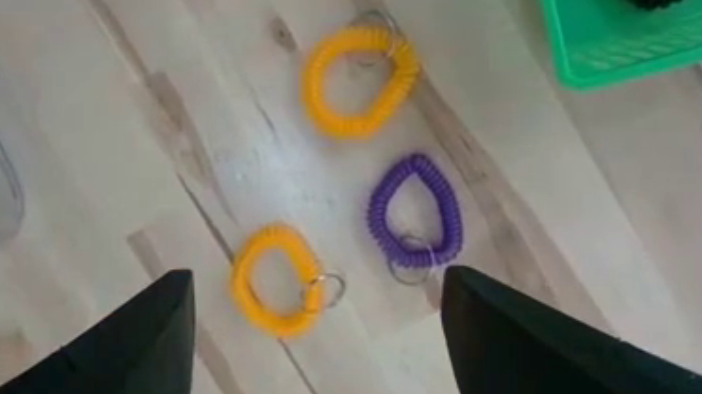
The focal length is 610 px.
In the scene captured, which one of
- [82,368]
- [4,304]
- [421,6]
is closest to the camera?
[82,368]

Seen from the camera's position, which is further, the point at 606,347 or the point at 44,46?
the point at 44,46

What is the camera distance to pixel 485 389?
0.307 ft

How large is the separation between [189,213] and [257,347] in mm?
80

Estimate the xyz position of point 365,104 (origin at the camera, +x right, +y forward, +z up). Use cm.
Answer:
(0.6, 29.7, 4.4)

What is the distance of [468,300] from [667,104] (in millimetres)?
233

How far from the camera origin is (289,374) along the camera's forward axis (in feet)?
1.064

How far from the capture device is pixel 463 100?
29.4cm

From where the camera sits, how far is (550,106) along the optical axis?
0.958 ft

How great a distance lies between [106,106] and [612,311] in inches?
10.58

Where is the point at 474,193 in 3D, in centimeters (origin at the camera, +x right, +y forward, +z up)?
(5.7, 30.1, 0.2)

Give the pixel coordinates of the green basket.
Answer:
[653, 40]

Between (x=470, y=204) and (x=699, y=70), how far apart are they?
11.1 cm

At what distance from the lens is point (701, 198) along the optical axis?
0.966 ft

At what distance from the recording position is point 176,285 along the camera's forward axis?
0.095 metres

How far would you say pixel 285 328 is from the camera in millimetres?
316

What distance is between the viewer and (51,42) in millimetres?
303

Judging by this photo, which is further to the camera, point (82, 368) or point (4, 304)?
point (4, 304)
